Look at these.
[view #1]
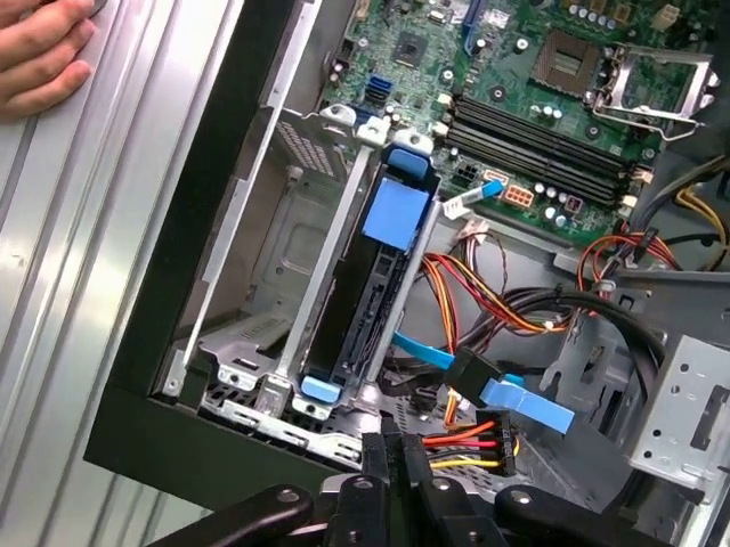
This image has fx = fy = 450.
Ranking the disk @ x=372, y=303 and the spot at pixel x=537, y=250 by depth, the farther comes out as the spot at pixel x=537, y=250.
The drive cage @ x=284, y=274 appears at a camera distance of 350 millimetres.
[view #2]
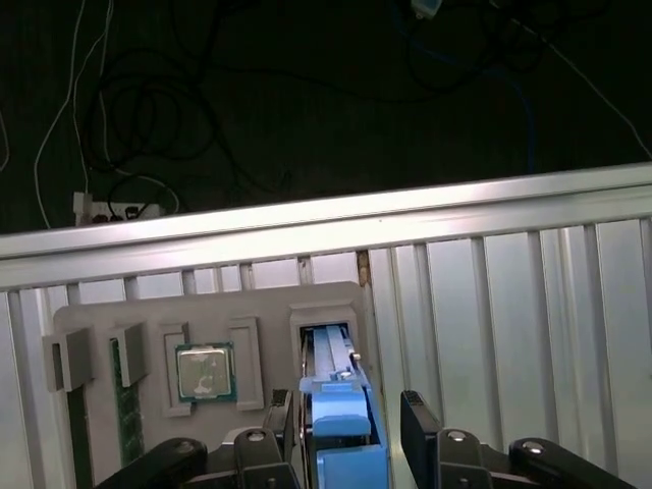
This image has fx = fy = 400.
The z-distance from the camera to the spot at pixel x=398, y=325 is 278 millimetres.
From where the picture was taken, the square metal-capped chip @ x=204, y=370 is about 255 millimetres away.
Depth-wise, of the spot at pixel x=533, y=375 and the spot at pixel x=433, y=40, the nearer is the spot at pixel x=533, y=375.
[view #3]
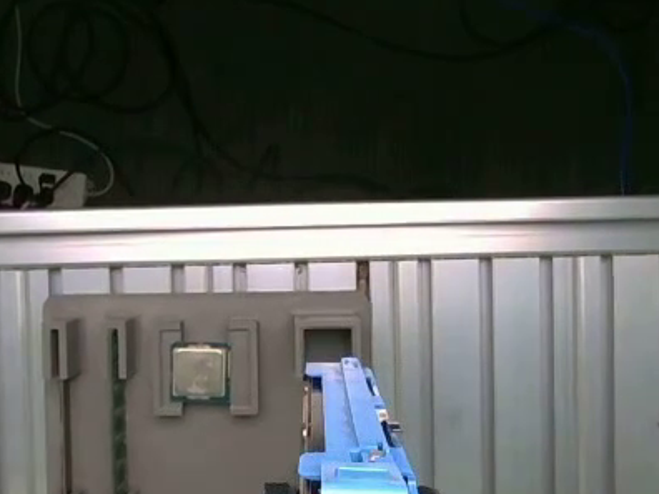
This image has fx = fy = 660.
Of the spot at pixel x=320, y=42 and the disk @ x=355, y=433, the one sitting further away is the spot at pixel x=320, y=42.
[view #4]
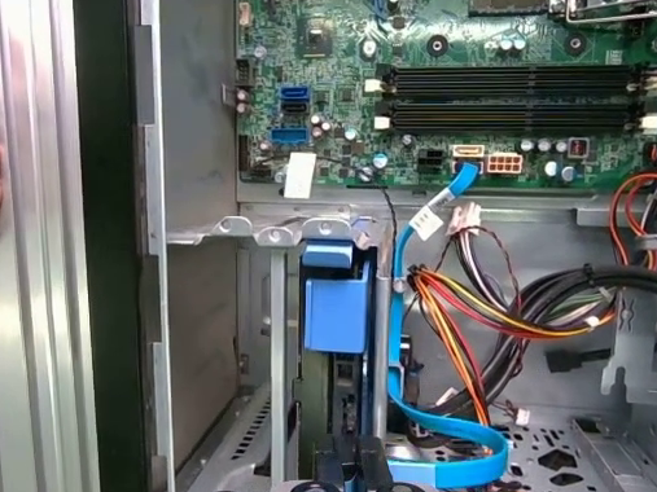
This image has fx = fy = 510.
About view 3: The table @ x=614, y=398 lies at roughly 434 millimetres from the camera.
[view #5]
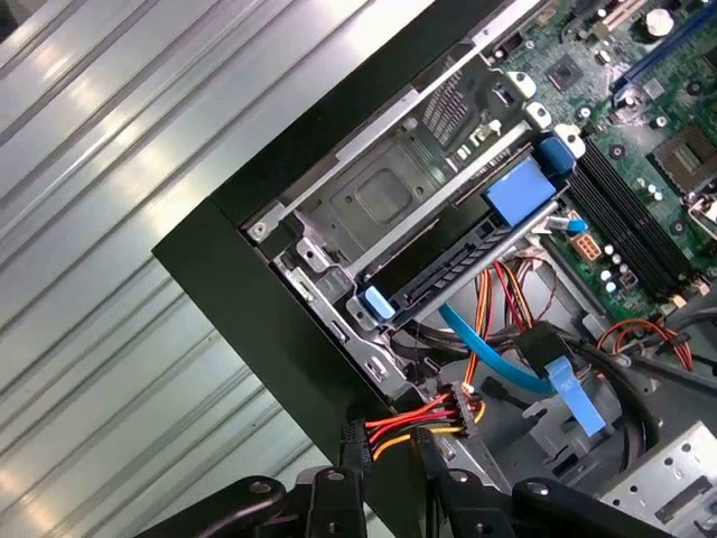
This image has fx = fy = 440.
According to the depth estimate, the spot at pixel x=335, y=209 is 355 millimetres from the camera.
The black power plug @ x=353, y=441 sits 152 millimetres from the camera.
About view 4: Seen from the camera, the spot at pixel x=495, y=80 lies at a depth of 291 millimetres.
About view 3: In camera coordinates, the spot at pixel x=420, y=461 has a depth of 429 millimetres.
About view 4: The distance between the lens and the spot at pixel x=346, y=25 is 304 millimetres.
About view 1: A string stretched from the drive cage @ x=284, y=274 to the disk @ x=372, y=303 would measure 164 millimetres.
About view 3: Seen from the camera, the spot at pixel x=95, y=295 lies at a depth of 413 millimetres.
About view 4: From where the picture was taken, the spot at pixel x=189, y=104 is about 260 millimetres away.
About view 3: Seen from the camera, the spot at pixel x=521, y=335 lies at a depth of 432 millimetres.
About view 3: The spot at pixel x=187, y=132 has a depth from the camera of 1255 millimetres.
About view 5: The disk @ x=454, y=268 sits 212 millimetres from the camera.
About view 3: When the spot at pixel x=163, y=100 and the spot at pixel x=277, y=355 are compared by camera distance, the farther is the spot at pixel x=163, y=100.
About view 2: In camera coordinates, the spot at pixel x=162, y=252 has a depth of 273 millimetres.
